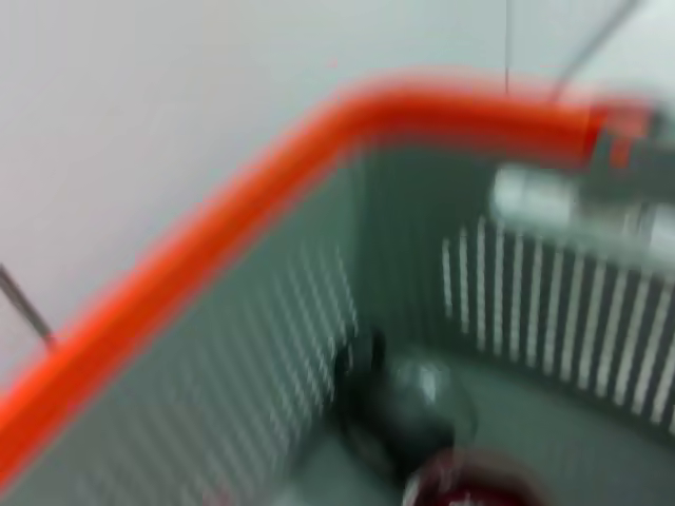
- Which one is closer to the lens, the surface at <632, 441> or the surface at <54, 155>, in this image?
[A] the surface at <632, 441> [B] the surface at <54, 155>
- B
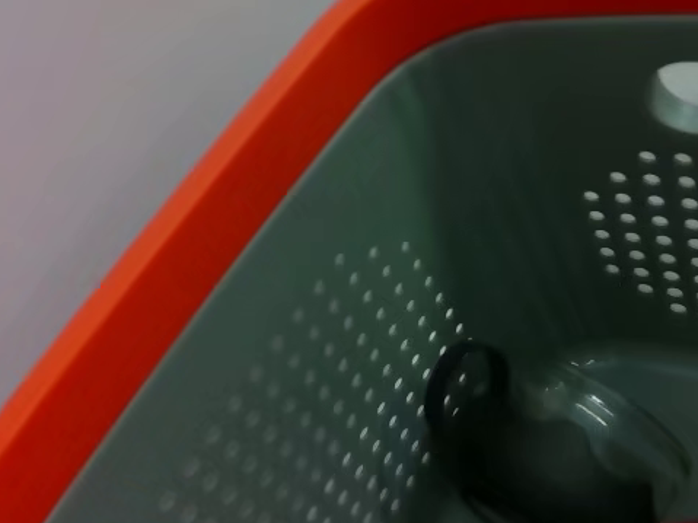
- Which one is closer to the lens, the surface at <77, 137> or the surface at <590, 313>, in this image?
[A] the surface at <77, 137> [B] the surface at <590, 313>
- A
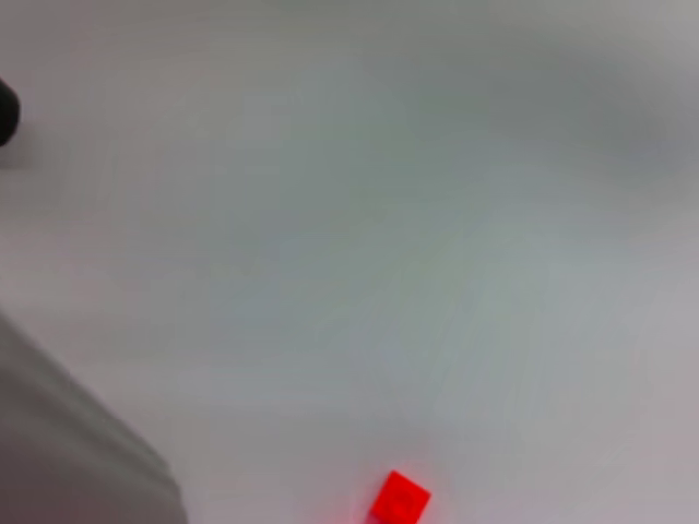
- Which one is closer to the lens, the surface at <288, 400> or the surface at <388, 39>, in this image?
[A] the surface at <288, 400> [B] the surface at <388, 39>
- A
